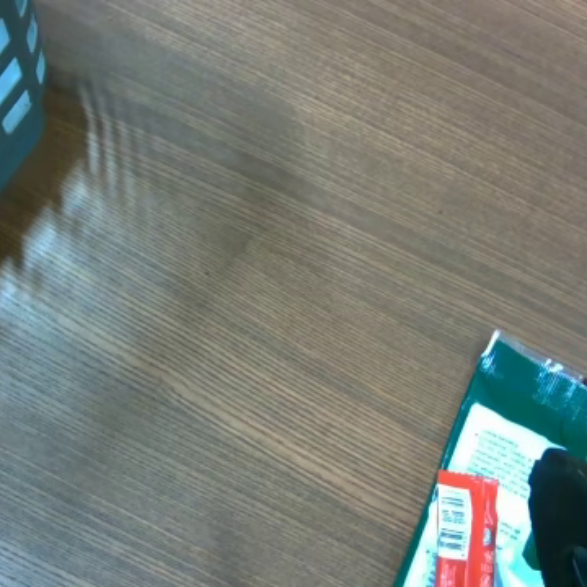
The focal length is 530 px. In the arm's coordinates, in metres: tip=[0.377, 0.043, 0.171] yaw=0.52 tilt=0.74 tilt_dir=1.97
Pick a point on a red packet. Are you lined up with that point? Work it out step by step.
Red packet: pixel (467, 494)
Where the gripper would land if lowered straight down: (220, 458)
Offset right in the image ≈ 0.130 m
Offset up in the image ≈ -0.019 m
Image right, in the arm's axes = (cos(yaw), sin(yaw)) = (cos(0.52), sin(0.52)) = (0.868, 0.497)
Image up, in the arm's axes = (-sin(yaw), cos(yaw)) = (-0.497, 0.868)
Move = offset right × image right + offset up × image up = 0.130 × (0.868, 0.497) + (-0.019) × (-0.497, 0.868) = (0.122, 0.048) m
Goal = tip + move = (0.377, 0.043) + (0.122, 0.048) = (0.499, 0.091) m
Distance to move = √(0.122² + 0.048²) = 0.131 m
Lined up (within 0.02 m)? 0.131 ≥ 0.02, so no
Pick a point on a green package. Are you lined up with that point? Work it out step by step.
Green package: pixel (537, 408)
Where the gripper would land if lowered straight down: (220, 458)
Offset right in the image ≈ 0.175 m
Offset up in the image ≈ 0.026 m
Image right, in the arm's axes = (cos(yaw), sin(yaw)) = (cos(0.52), sin(0.52)) = (0.868, 0.497)
Image up, in the arm's axes = (-sin(yaw), cos(yaw)) = (-0.497, 0.868)
Move = offset right × image right + offset up × image up = 0.175 × (0.868, 0.497) + 0.026 × (-0.497, 0.868) = (0.139, 0.110) m
Goal = tip + move = (0.377, 0.043) + (0.139, 0.110) = (0.516, 0.153) m
Distance to move = √(0.139² + 0.110²) = 0.177 m
Lined up (within 0.02 m)? 0.177 ≥ 0.02, so no
